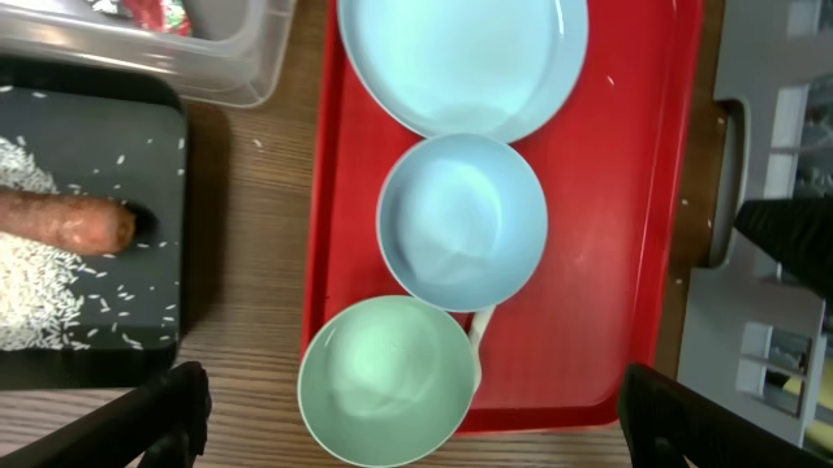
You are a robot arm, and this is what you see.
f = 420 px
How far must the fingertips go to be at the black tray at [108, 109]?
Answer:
About 28.4 cm
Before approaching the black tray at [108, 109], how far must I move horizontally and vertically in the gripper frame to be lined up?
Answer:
Left by 19.6 cm, then up by 2.7 cm
